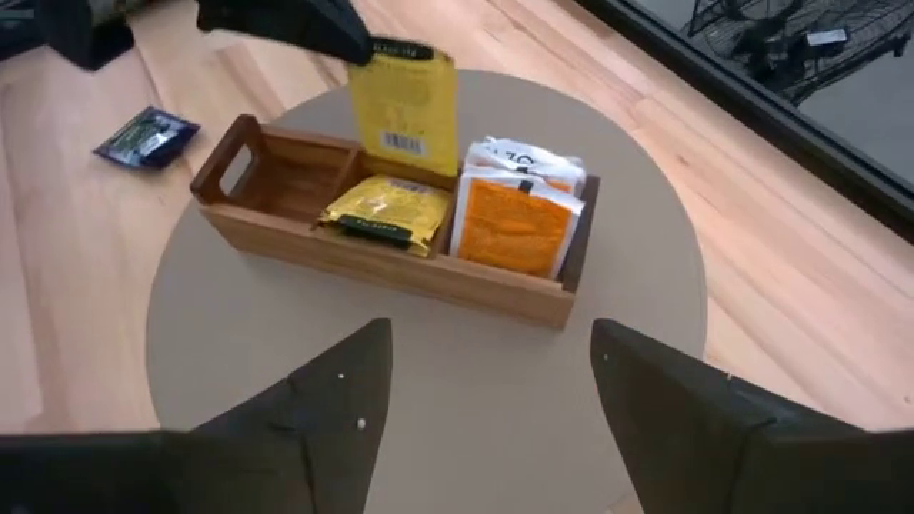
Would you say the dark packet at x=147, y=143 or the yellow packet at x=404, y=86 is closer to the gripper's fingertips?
The yellow packet.
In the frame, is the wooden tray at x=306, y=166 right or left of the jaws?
Left.
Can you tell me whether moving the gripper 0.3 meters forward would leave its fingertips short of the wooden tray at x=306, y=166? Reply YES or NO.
NO.
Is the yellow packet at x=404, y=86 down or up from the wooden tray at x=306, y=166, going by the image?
Up.
